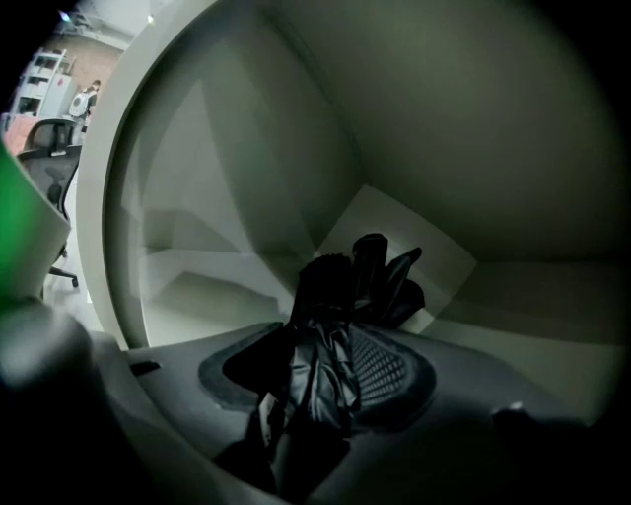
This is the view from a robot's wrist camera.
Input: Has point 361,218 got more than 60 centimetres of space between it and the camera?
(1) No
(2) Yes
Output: (1) No
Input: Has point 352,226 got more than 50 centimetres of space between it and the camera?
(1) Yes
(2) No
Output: (2) No
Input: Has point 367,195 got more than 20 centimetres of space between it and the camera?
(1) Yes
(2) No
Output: (1) Yes
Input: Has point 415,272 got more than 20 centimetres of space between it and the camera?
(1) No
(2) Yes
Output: (2) Yes
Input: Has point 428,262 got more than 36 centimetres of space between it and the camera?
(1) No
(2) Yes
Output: (1) No
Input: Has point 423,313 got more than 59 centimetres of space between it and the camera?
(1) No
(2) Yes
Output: (1) No
